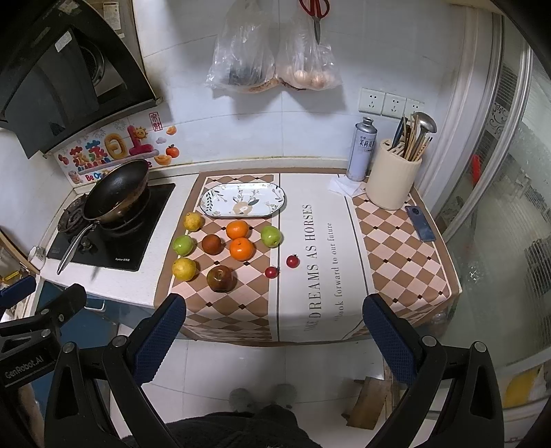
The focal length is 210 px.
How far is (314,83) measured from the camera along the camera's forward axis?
1.536 ft

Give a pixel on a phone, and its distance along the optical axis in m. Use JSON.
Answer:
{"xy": [420, 228], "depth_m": 0.599}

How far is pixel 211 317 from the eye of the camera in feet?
1.631

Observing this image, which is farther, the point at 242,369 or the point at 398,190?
the point at 242,369

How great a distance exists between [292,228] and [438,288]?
0.485 meters

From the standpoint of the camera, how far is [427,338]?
63 mm

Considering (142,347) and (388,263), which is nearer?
(142,347)

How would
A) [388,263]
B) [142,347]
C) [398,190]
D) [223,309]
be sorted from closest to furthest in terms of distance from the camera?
[142,347] → [223,309] → [388,263] → [398,190]

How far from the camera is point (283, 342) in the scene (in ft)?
2.188

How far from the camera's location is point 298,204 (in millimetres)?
689

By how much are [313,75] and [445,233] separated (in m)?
0.738

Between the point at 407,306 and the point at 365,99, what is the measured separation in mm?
662

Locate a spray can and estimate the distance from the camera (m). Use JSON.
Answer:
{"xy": [361, 149], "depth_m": 0.650}

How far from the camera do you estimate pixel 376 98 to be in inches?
22.00

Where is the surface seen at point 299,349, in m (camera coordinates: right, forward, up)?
(0.142, 1.096, -0.662)

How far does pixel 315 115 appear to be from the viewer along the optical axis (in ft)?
2.120

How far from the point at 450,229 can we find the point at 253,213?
0.747 metres

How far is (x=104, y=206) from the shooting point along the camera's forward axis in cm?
63.9

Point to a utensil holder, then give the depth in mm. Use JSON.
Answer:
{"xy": [394, 184], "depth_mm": 582}

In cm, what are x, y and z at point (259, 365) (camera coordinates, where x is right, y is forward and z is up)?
(-8.8, 103.6, -74.1)
